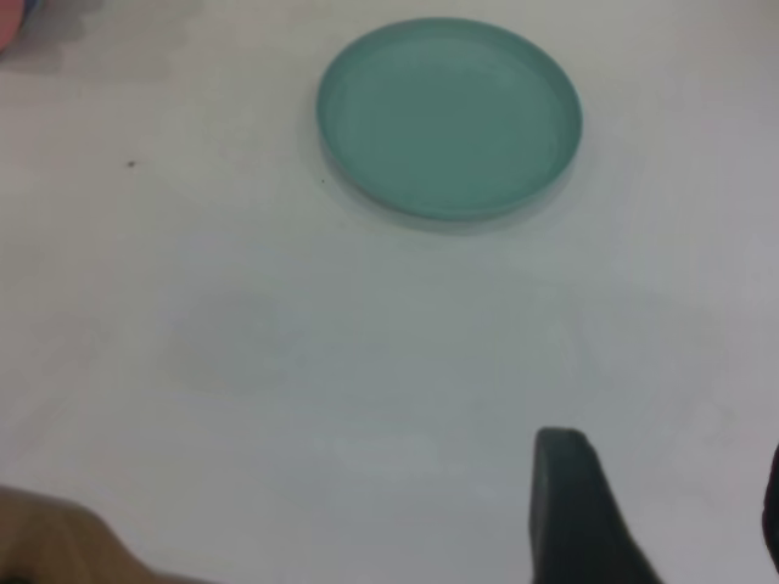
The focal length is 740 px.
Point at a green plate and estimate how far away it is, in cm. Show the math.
Location: (450, 118)
Opposite edges: (318, 119), (581, 119)
Size in the image = 581 - 318 = 263 px
True size ≈ 20.5 cm
Distance from the camera = focal length × true size / size in the image = 740 × 20.5 / 263 = 57.7 cm
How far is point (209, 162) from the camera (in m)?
0.572
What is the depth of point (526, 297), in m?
0.515
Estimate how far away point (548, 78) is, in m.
0.608
